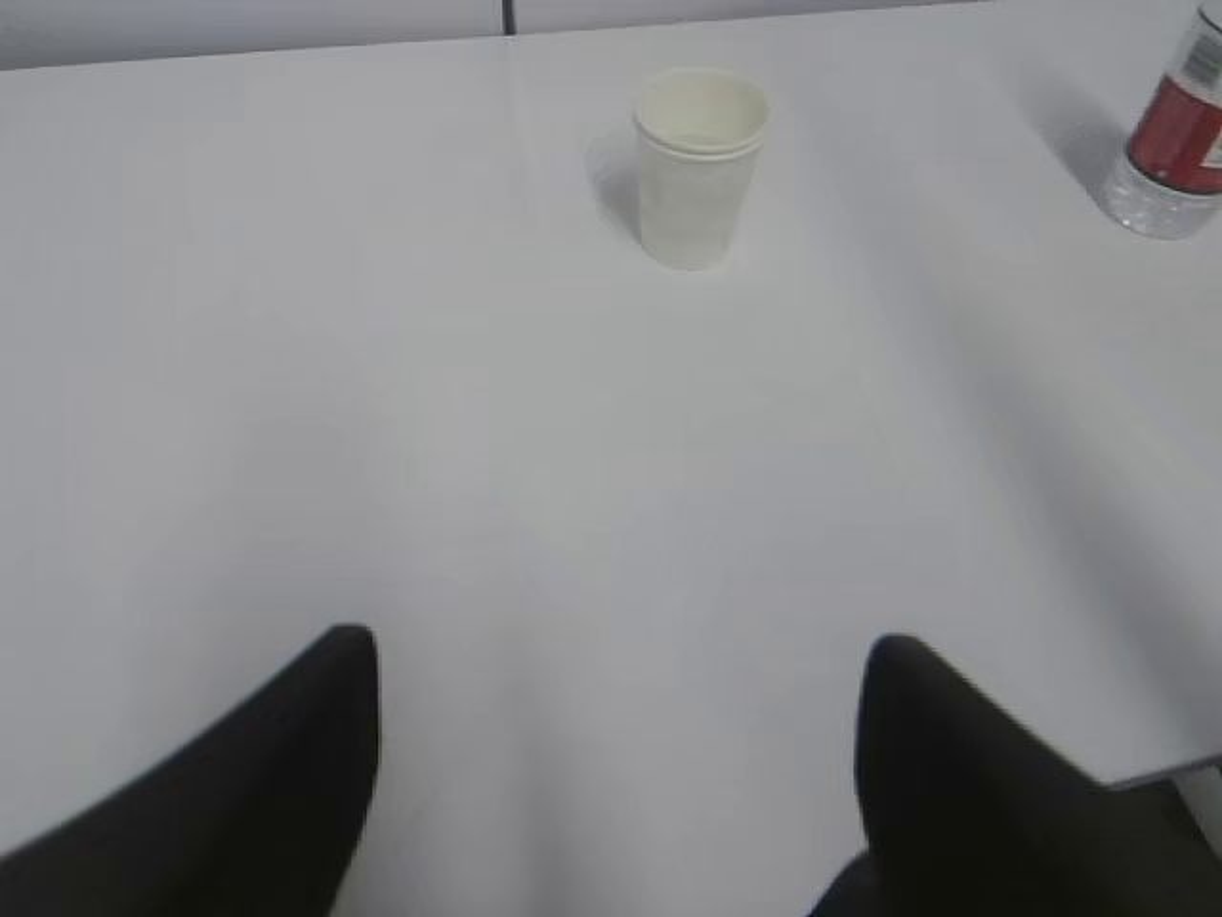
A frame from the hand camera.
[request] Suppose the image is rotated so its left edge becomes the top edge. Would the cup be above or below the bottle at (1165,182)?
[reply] above
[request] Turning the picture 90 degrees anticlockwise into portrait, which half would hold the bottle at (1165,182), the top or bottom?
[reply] top
